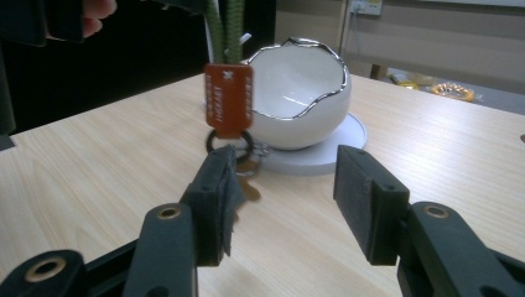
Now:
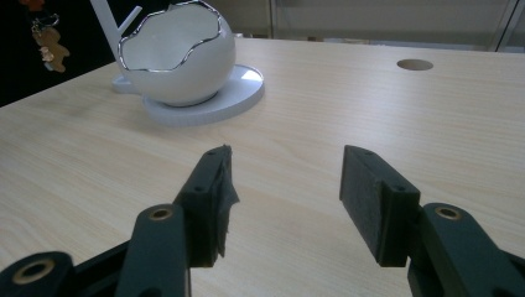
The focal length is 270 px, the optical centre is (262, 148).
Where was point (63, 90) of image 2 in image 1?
[154, 99]
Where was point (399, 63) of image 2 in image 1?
[521, 137]
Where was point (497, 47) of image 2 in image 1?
out of view
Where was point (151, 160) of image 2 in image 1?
[249, 210]
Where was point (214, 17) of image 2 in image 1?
[338, 67]
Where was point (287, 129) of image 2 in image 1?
hidden
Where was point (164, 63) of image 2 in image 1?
[265, 98]
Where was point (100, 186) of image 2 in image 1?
hidden
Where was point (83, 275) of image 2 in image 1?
on the gripper
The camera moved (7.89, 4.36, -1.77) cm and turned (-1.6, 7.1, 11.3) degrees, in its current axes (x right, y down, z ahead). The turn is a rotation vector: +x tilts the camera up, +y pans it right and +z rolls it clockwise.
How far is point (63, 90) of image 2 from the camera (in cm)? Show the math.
Match in image 1: (154, 99)
Lens distortion: small
Corrected for the turn = (154, 99) rotated by (1.6, -7.1, -11.3) degrees = (104, 115)
Disparity in x = 104 - 63 = 41 px
Pixels from centre = 104 - 262 = -158 px
Depth = (focal length · move right - pixels from centre · move ahead) / disparity = (270 · 7.89 - (-158) · (-1.77)) / 41 = (2130.3 - 279.66) / 41 = 1850.64 / 41 = 45.1 cm
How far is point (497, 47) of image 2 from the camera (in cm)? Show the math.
Match in image 1: out of view, so can't triangulate
Depth by eye ≈ 131.1 cm
